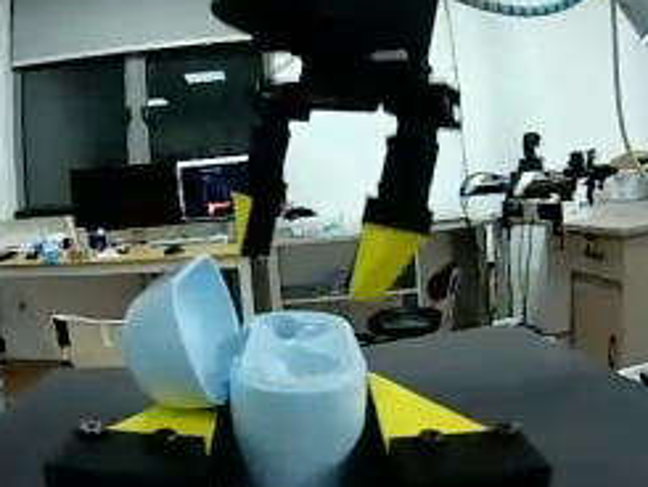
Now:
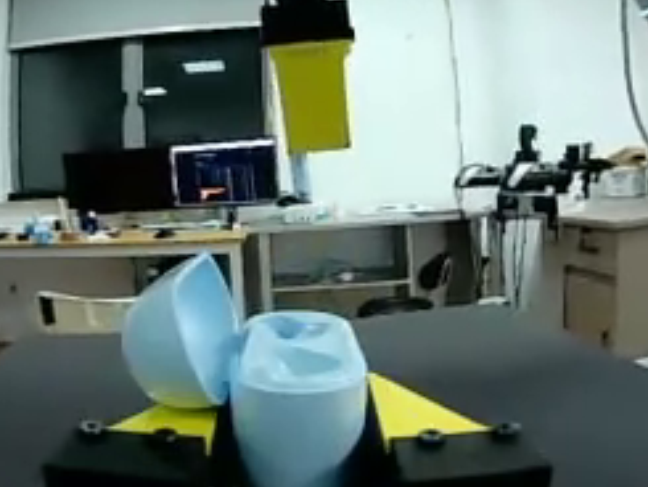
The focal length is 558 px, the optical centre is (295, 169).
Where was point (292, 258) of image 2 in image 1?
[300, 269]
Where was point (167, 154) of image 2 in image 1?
[173, 169]
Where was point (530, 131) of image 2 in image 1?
[533, 138]
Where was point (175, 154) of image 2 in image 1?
[181, 169]
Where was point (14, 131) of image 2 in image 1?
[19, 148]
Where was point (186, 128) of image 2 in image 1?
[190, 141]
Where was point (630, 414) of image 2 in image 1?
[641, 439]
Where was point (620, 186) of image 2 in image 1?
[623, 190]
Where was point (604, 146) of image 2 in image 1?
[606, 152]
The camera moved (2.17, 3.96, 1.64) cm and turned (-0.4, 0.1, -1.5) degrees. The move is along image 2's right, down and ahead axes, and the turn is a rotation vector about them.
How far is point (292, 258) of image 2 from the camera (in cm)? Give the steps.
In image 1: (300, 269)
Lens distortion: small
Without the rotation = (300, 269) rotated by (0.4, -0.1, 1.5) degrees = (296, 265)
Shift in y = 265 - 258 = 7 px, too small to triangulate
Estimated depth ~ 283.3 cm
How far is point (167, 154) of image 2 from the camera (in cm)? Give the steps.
In image 1: (173, 169)
Lens distortion: small
Without the rotation = (173, 169) rotated by (0.4, -0.1, 1.5) degrees = (172, 162)
Shift in y = 162 - 154 = 8 px, too small to triangulate
Estimated depth ~ 274.9 cm
